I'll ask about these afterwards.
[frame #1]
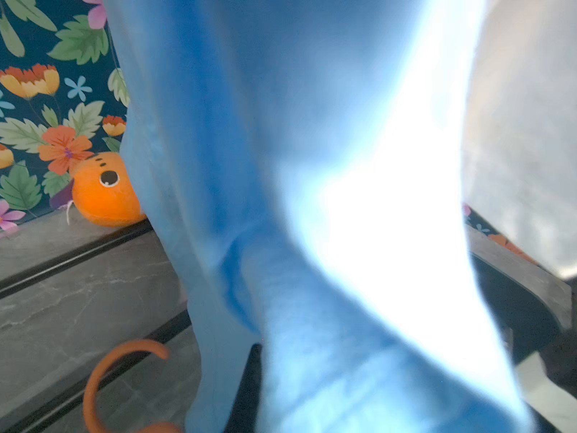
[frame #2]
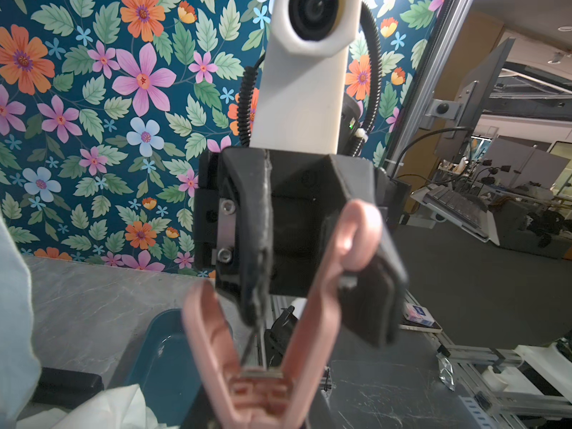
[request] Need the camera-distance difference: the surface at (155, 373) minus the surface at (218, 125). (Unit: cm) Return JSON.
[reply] {"answer_cm": -15.7}
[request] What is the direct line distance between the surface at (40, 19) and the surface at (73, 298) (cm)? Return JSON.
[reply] {"answer_cm": 55.6}
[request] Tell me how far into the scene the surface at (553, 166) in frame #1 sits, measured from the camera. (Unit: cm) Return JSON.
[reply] {"answer_cm": 10.4}
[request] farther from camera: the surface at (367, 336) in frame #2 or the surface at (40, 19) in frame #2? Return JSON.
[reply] {"answer": "surface at (40, 19) in frame #2"}
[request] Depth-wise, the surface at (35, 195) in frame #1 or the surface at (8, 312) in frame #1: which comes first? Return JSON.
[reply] {"answer": "surface at (8, 312) in frame #1"}
